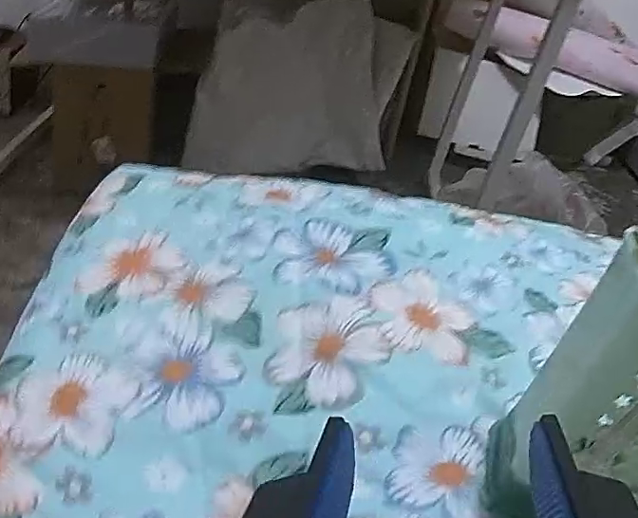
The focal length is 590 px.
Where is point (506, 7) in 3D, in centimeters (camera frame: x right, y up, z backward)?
(59.4, 86.2, -176.6)

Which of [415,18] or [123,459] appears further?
[415,18]

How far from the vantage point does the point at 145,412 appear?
0.872ft

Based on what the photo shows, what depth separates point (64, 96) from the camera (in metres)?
1.120

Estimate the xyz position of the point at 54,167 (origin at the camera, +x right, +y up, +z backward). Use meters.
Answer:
(-0.605, 0.207, -1.215)

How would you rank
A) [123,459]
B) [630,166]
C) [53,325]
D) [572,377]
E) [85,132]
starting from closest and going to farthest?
[572,377] < [123,459] < [53,325] < [85,132] < [630,166]

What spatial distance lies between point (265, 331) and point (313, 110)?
1186mm

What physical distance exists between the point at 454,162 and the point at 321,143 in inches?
18.31

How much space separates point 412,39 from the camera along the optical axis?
1417 millimetres

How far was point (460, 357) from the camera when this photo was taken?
323mm

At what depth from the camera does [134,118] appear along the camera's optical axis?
116.5cm

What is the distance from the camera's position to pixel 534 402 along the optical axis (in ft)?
0.839

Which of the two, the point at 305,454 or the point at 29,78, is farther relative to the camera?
the point at 29,78

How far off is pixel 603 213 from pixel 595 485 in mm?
1881

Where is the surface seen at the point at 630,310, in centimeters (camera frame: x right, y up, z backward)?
(10.9, -1.8, -18.4)

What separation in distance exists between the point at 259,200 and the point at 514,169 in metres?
1.113

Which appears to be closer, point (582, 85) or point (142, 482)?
point (142, 482)

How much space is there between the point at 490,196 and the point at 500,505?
2.888 ft

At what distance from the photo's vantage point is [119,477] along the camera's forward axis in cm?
23.4

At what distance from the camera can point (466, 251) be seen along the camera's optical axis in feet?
1.290

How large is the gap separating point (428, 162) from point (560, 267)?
52.39 inches

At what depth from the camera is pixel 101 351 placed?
0.956 ft

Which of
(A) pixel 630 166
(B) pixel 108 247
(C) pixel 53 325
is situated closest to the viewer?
(C) pixel 53 325
